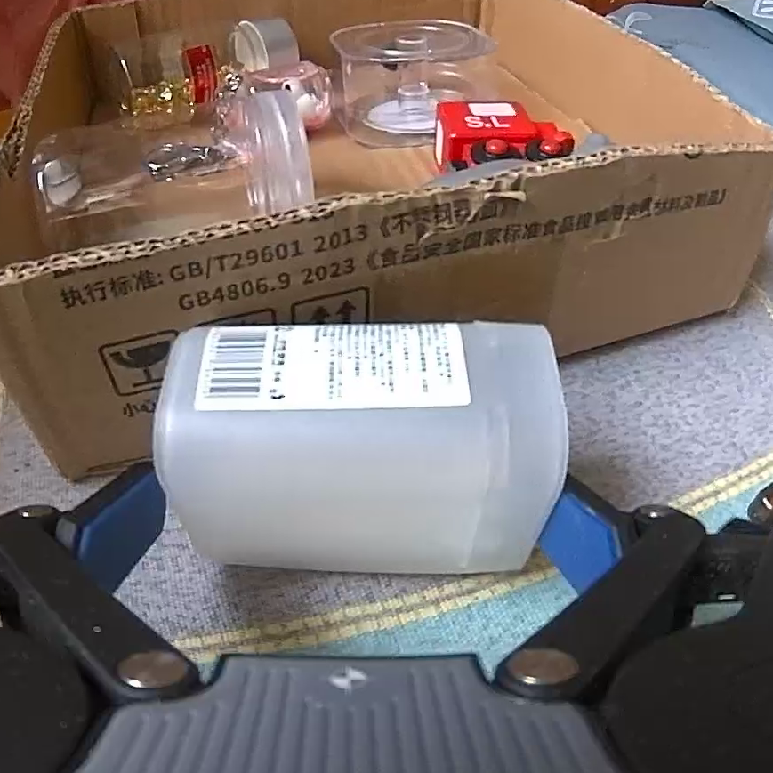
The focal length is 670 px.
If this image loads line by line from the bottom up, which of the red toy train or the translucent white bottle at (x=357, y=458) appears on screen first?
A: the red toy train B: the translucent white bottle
B

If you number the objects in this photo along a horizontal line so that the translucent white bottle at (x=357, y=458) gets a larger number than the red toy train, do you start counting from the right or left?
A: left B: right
B

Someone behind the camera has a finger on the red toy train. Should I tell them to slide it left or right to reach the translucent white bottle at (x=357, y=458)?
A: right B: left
B

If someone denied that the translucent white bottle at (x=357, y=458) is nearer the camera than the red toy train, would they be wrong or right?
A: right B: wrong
B

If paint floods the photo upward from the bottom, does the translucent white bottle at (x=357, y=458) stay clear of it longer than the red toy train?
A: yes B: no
B

